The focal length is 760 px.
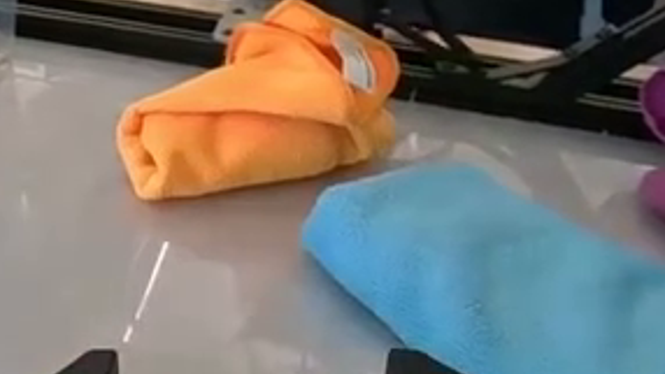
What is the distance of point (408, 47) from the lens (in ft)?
1.746

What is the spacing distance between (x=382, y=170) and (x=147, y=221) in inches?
5.57

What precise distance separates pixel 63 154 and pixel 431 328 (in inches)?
8.20

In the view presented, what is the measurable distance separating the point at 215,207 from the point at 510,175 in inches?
6.94

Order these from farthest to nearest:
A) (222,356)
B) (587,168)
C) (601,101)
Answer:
(601,101)
(587,168)
(222,356)

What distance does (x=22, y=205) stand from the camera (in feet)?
1.054

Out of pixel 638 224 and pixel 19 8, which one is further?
pixel 19 8

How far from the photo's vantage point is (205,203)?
1.161 feet

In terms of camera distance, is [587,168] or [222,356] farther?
[587,168]

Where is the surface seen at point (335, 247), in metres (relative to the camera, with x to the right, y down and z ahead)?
(0.000, 0.024, 0.304)

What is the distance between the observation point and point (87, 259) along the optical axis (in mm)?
296

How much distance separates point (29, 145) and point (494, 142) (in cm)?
27.1

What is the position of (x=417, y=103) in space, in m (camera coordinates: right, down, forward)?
(0.052, -0.053, 0.516)

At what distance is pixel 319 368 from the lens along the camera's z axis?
267mm

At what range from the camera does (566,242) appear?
0.323 m

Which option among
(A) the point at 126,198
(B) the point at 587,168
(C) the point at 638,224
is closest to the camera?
(A) the point at 126,198

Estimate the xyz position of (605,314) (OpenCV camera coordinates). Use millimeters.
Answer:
(93, 45, 279)

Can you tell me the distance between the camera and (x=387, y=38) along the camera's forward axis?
0.525 m

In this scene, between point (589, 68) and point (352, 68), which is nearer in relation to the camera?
point (352, 68)

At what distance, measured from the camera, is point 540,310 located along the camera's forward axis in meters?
0.277

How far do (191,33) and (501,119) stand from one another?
0.212 meters

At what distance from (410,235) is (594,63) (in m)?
0.265

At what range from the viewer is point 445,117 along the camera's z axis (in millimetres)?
504
